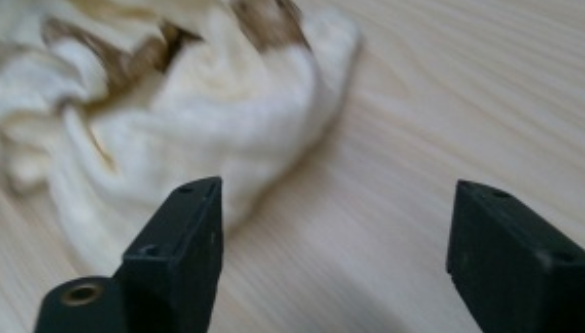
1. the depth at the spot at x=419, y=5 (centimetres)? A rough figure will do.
21 cm.
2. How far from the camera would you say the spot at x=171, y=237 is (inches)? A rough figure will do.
3 in.
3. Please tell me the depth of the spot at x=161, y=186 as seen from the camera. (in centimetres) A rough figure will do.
13 cm.
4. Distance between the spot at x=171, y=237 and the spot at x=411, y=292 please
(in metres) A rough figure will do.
0.09 m.
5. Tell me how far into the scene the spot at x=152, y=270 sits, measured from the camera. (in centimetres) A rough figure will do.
7 cm.
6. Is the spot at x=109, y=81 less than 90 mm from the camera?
No.
